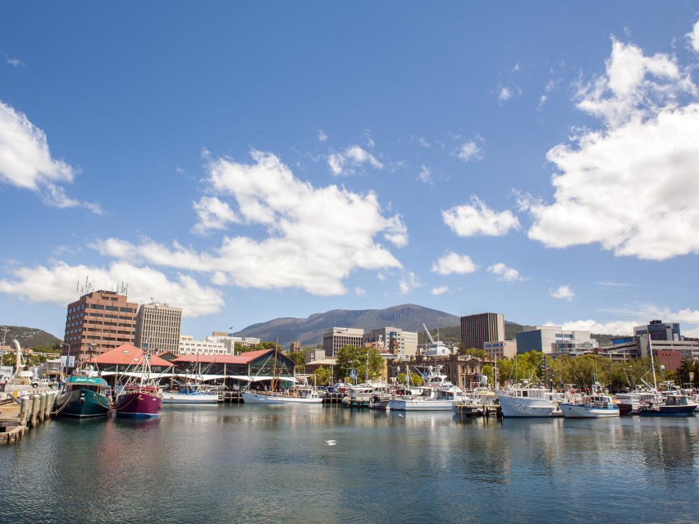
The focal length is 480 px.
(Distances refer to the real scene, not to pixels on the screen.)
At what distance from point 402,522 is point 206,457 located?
80.3 feet

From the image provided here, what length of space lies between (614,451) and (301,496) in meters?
38.7

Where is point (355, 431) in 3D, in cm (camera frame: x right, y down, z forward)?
(83, 2439, 6920)

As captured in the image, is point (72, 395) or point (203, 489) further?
point (72, 395)

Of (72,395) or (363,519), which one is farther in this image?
(72,395)

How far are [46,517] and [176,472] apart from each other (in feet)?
40.5

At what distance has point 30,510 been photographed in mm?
27788

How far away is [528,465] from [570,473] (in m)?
4.01

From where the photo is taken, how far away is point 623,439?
63.4 metres

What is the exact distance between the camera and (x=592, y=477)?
40.1 metres

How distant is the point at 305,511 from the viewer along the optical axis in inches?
1149

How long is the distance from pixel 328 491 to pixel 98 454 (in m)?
24.7

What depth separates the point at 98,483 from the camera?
112 feet

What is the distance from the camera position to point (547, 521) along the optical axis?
28.4m

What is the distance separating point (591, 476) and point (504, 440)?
21.4 meters

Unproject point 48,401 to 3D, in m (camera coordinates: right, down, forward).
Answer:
(-45.81, 21.31, 72.44)

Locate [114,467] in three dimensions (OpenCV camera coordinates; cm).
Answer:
(-1949, 1703, 3955)

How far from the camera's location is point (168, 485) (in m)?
34.2

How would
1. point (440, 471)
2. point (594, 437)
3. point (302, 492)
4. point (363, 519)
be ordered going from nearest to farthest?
point (363, 519) < point (302, 492) < point (440, 471) < point (594, 437)

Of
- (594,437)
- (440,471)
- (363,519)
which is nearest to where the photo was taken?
(363,519)

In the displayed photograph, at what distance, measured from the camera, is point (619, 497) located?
1335 inches

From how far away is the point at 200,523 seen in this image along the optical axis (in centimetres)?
2650

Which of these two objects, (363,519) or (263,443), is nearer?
(363,519)
